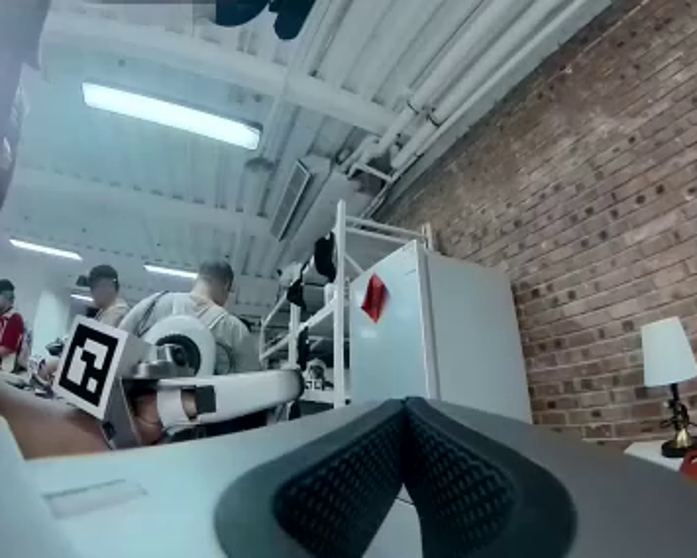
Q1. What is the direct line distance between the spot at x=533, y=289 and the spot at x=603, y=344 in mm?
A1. 383 millimetres

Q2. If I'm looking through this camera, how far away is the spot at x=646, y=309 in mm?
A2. 666 millimetres

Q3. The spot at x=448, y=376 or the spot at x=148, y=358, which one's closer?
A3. The spot at x=148, y=358

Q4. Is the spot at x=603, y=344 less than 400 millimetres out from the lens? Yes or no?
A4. No

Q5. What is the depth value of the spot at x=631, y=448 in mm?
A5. 602 millimetres

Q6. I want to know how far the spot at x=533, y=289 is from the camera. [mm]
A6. 1111 millimetres

